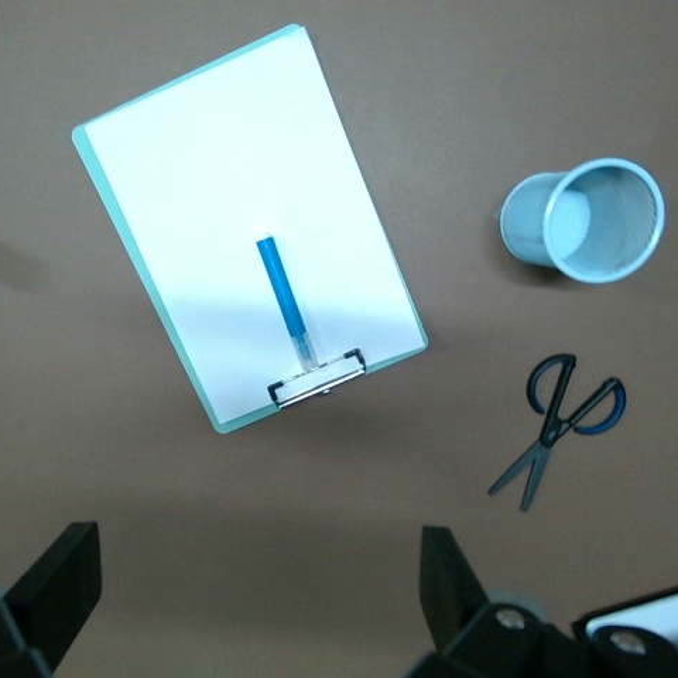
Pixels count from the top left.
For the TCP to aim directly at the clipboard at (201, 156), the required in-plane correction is 2.9 inches to the left and 7.3 inches up.
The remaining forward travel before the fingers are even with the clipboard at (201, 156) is 13.5 inches.
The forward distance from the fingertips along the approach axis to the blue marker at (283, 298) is 13.5 inches.
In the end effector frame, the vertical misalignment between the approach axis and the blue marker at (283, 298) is 2.3 inches up.
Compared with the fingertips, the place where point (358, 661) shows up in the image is lower.
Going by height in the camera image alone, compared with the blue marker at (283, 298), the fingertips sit lower.
